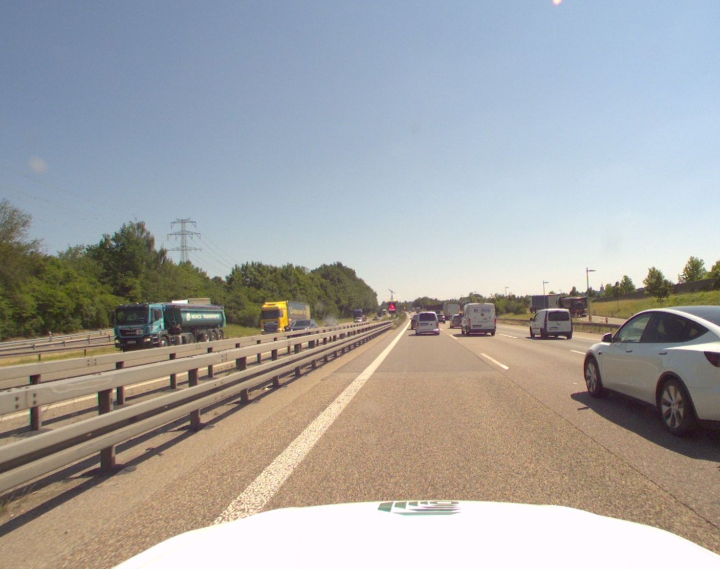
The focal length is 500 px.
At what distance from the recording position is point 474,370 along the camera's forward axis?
525 inches

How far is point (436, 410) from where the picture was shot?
7.85m

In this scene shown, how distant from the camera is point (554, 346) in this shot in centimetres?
2173

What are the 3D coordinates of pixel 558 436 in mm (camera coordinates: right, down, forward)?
(2512, 1872, 5874)

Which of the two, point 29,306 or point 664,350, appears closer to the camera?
point 664,350

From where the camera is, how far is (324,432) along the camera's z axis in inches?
261

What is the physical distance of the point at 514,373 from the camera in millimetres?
12110

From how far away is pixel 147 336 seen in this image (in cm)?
3211

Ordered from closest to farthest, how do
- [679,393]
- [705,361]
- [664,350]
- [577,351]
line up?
1. [705,361]
2. [679,393]
3. [664,350]
4. [577,351]

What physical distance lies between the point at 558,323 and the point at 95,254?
77.3 meters

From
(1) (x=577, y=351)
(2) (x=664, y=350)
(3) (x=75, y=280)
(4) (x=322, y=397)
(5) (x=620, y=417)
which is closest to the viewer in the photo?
(2) (x=664, y=350)

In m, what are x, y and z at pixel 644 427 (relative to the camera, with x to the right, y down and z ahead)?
(3.78, 1.85, 6.09)

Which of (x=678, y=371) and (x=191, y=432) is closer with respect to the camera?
(x=678, y=371)

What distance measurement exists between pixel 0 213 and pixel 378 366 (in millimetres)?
54897

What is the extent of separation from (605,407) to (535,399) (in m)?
1.22

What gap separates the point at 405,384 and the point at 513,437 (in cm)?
509

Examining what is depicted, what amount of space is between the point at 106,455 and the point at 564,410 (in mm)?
6141

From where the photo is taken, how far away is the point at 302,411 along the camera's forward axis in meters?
8.12

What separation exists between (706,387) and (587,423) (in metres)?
1.75

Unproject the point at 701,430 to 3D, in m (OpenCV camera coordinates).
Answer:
(3.85, 1.61, 5.09)

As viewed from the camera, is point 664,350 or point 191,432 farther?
point 191,432

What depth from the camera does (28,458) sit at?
3909 millimetres

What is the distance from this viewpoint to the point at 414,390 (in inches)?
392
